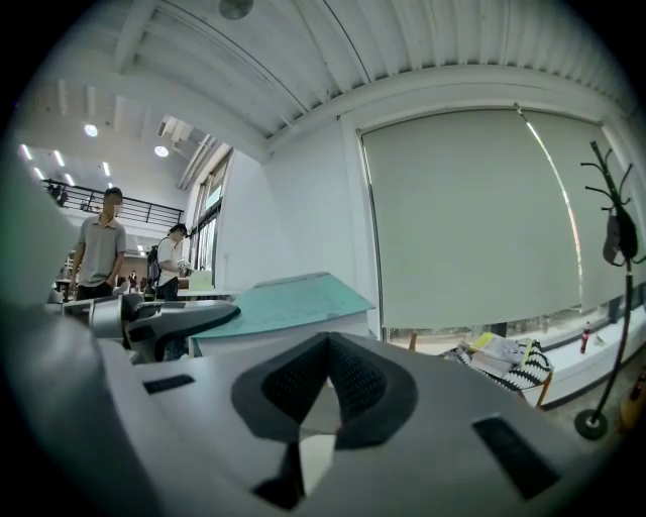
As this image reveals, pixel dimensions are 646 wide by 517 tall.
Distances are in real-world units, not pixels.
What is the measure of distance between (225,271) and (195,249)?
10.442 ft

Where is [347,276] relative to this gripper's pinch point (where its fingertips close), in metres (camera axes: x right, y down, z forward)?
(0.143, 0.062, 0.907)

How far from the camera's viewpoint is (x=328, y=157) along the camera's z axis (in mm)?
1202

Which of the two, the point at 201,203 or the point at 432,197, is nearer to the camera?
the point at 432,197

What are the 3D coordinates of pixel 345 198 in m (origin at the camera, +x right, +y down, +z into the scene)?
(0.134, -0.448, 1.080)

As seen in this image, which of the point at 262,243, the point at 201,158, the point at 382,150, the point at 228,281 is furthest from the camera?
the point at 201,158

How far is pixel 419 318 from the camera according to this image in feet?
3.025

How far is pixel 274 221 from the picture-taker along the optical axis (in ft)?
4.772

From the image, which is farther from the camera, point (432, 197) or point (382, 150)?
point (382, 150)

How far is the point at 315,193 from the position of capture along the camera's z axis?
122.6 cm

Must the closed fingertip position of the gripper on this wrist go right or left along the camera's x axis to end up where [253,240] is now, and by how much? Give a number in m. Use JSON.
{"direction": "left", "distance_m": 0.816}

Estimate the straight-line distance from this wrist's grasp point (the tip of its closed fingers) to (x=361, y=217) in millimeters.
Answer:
982

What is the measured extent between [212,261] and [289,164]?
281.3cm

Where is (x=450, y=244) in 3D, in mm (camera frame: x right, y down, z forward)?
(817, -94, 852)

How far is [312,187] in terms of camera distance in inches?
49.19

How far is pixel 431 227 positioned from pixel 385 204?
0.388 m

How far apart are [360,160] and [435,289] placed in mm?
1139

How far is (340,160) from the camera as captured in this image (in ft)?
3.729

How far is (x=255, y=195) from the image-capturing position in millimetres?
1696

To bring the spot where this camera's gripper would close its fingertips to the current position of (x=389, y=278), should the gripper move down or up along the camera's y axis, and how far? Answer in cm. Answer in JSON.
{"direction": "down", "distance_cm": 8.6}

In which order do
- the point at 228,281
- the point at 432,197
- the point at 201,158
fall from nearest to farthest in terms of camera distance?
1. the point at 432,197
2. the point at 228,281
3. the point at 201,158

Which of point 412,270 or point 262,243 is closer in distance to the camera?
point 412,270

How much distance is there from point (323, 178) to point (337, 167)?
0.149 meters

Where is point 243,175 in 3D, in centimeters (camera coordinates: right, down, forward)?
(-126.7, -127.1, 197.5)

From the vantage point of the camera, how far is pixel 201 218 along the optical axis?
3.697 meters

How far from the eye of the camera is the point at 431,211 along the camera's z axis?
0.928m

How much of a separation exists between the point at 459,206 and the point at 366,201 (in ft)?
2.181
